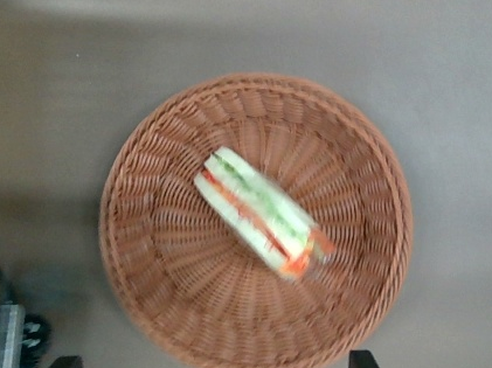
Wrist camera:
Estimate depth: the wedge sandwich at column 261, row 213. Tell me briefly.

37.4 cm from the camera.

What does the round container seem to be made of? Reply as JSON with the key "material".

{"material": "wicker"}

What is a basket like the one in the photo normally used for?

Holding or serving food and other items

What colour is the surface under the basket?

Grey

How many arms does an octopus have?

Eight

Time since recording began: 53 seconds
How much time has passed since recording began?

53 seconds

